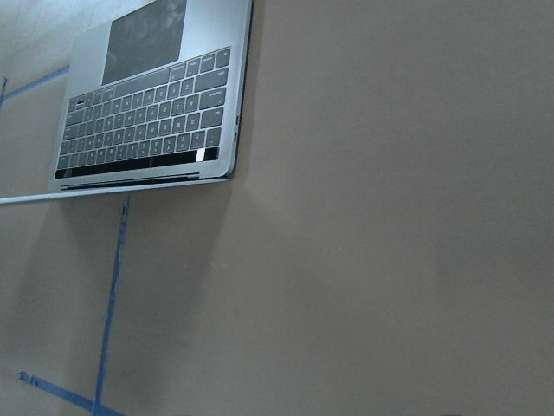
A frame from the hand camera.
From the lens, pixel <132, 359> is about 14.9 inches away.
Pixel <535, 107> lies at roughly 8.7 inches from the camera.
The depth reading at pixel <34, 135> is 24.8 inches.
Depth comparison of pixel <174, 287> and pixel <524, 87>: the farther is pixel <174, 287>.
